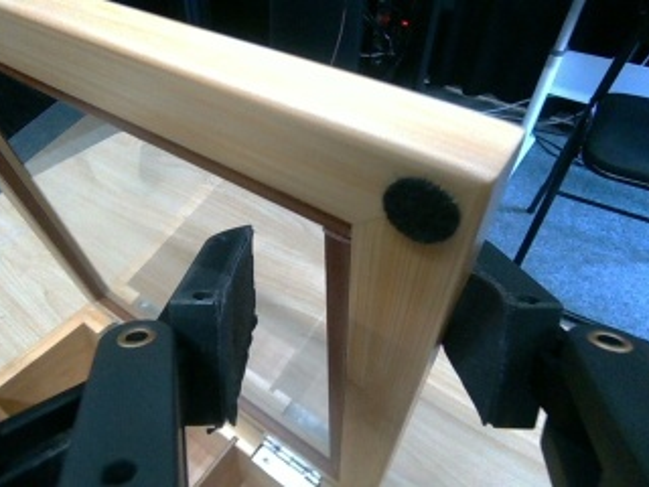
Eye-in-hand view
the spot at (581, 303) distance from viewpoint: 118.2 centimeters
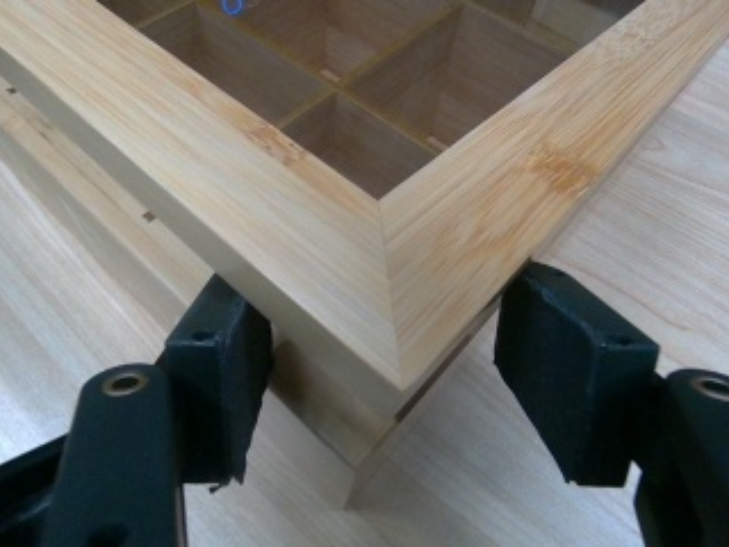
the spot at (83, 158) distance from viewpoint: 12.0 centimeters
